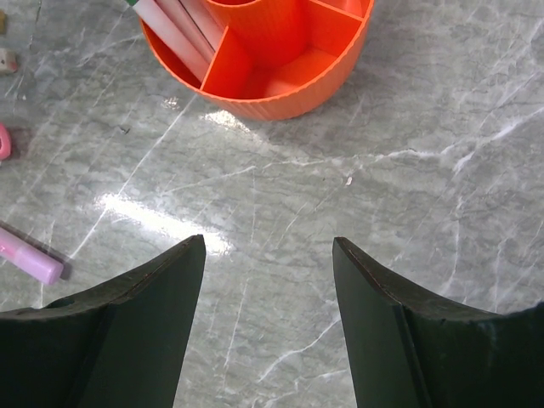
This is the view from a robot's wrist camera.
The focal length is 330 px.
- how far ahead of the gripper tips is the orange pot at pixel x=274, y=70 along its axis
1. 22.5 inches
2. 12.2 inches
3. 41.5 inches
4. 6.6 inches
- 4
